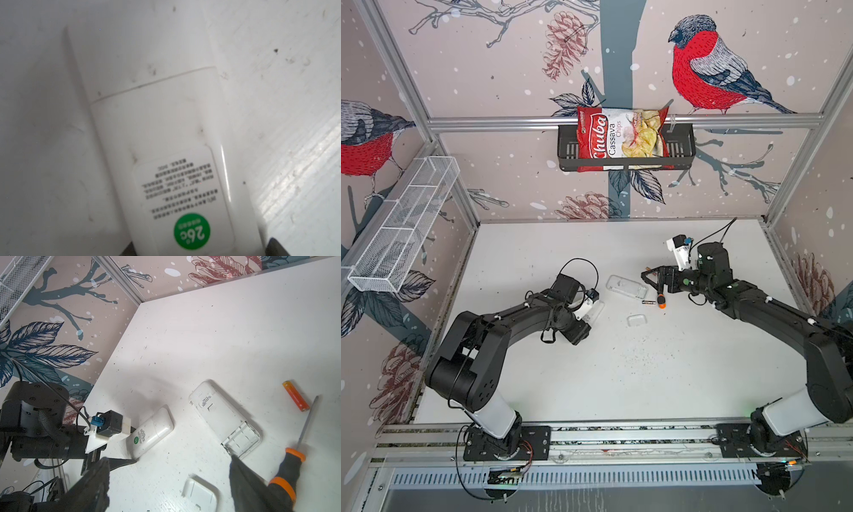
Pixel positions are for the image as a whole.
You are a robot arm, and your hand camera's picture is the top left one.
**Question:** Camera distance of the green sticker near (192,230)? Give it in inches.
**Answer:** The camera is 3.0in from the green sticker near (192,230).

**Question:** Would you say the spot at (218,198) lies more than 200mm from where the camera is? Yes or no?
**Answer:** No

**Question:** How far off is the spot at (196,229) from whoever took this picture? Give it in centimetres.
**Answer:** The spot at (196,229) sits about 7.6cm away.

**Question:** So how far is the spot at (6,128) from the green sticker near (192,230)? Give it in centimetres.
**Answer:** Around 9.8cm, point to point.

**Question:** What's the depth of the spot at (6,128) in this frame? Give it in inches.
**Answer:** I'd say 4.1in.

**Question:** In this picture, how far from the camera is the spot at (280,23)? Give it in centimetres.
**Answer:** About 8.2cm from the camera.

